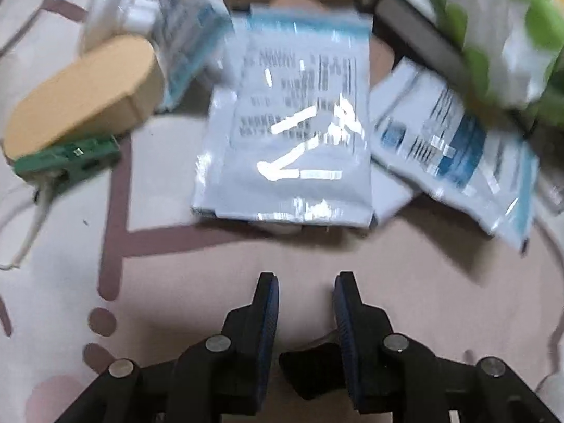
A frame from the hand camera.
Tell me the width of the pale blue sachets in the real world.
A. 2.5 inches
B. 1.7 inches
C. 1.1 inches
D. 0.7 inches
A
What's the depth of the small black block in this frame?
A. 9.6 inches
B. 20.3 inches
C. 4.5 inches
C
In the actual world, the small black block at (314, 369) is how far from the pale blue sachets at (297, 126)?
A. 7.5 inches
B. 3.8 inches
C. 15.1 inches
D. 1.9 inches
B
